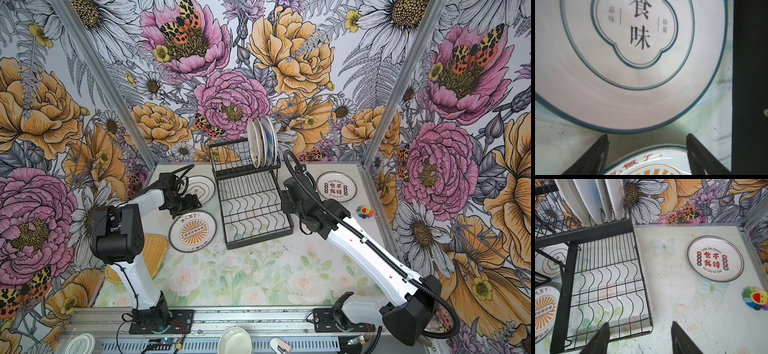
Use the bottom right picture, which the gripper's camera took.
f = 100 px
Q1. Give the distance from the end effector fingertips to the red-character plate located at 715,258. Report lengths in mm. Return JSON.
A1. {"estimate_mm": 445}

